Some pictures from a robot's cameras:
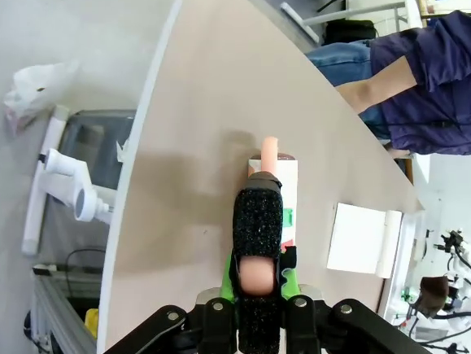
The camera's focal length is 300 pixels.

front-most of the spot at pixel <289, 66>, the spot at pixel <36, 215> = spot at pixel <289, 66>
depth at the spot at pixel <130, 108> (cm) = 109
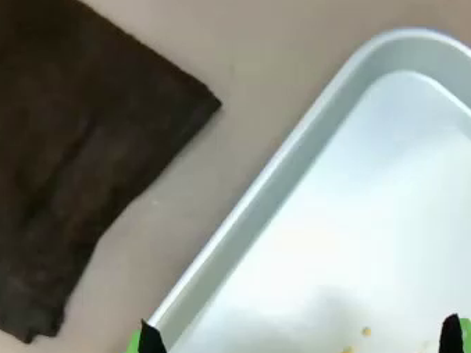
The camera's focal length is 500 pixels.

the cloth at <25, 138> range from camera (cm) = 25
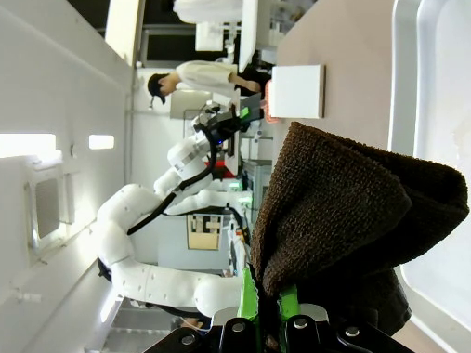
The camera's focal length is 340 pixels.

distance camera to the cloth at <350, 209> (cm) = 11
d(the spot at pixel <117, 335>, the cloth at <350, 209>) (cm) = 495
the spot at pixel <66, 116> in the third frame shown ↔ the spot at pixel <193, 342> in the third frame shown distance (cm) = 373
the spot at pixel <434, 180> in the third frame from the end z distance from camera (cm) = 331
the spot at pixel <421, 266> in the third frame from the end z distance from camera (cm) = 315
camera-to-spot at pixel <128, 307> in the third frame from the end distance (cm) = 19
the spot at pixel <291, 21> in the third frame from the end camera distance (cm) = 192
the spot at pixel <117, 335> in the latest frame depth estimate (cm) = 420
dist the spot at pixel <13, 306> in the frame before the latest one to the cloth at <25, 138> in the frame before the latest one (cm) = 8
